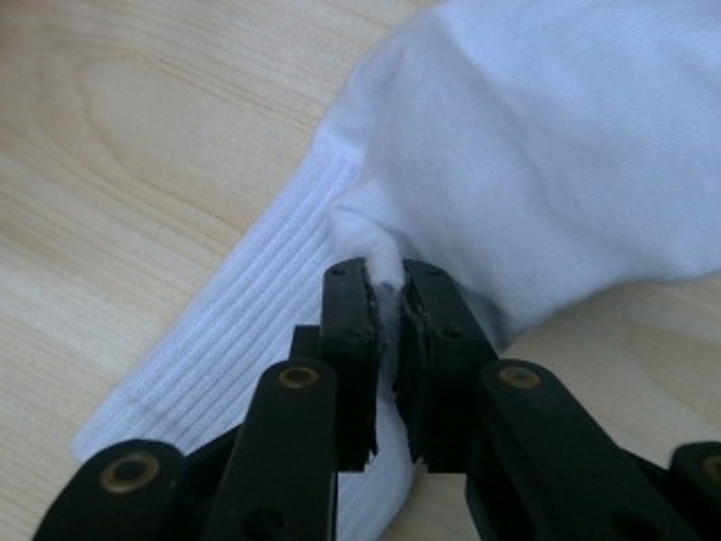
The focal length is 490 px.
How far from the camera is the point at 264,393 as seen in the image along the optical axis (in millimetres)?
68

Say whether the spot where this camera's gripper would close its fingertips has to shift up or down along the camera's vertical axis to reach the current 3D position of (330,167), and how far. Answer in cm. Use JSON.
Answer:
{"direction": "up", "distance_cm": 3.0}

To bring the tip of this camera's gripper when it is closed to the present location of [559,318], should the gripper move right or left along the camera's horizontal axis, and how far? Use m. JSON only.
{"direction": "right", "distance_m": 0.043}

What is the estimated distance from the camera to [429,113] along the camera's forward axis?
0.099 metres

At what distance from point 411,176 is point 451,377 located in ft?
0.144

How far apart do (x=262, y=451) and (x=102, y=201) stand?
3.98 inches

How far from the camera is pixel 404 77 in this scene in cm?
9.9

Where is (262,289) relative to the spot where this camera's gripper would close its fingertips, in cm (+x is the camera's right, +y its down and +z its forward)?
(-2.8, -0.2, 0.9)

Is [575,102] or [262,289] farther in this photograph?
[262,289]

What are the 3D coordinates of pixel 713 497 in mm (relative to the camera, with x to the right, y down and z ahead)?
(38, 24, 54)

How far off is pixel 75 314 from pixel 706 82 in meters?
0.165

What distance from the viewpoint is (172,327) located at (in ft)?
0.417

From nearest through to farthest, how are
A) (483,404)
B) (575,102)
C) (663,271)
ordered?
(483,404)
(575,102)
(663,271)

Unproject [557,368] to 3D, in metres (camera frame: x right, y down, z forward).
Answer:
(0.048, 0.024, 0.122)

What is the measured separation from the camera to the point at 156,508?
5.1 centimetres

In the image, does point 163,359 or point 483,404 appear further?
point 163,359

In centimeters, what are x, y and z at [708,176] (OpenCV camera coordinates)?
(8.2, -2.2, 11.9)

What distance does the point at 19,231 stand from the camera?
130 millimetres

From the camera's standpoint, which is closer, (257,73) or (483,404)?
(483,404)

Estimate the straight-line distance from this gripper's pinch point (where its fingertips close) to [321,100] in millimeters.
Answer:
55

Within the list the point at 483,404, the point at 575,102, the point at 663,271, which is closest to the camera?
the point at 483,404

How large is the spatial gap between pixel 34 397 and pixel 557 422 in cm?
13.2

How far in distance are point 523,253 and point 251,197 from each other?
0.069m

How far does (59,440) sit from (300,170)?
0.097m

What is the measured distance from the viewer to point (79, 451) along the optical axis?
0.126 metres

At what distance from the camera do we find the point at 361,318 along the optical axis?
8.2 centimetres

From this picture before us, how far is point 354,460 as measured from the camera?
81 mm
